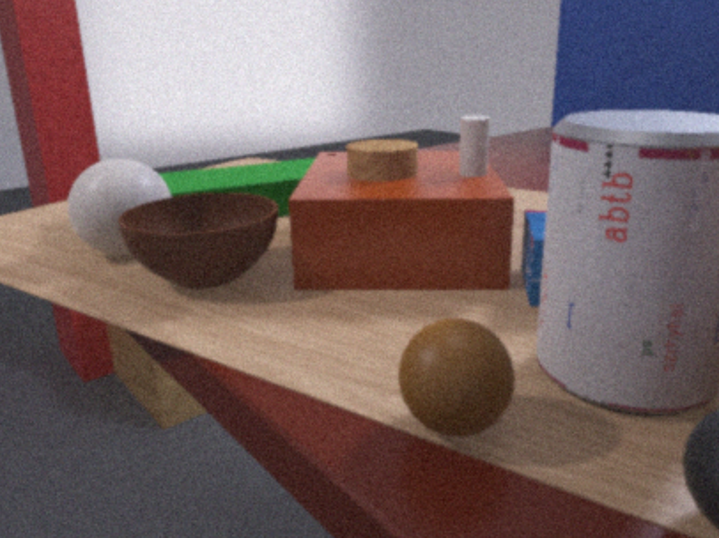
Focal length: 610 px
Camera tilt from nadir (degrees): 69
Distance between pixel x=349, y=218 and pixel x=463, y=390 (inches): 6.3
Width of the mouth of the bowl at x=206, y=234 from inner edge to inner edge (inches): 3.5
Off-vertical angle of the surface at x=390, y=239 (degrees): 0
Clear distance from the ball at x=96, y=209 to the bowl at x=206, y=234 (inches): 0.2
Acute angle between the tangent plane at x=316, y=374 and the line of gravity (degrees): 90
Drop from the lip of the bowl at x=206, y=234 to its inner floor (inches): 1.5
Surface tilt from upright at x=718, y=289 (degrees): 0
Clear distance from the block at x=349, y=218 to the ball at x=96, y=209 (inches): 3.7
